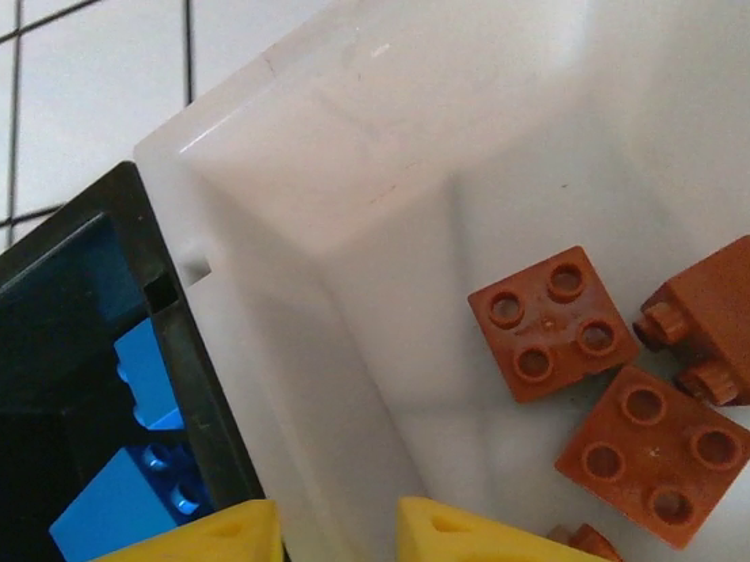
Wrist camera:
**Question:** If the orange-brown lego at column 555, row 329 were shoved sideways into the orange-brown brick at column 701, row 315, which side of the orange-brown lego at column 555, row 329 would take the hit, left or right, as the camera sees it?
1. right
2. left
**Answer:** 1

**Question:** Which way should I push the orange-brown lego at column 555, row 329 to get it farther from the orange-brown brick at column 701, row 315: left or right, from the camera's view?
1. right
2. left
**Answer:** 2

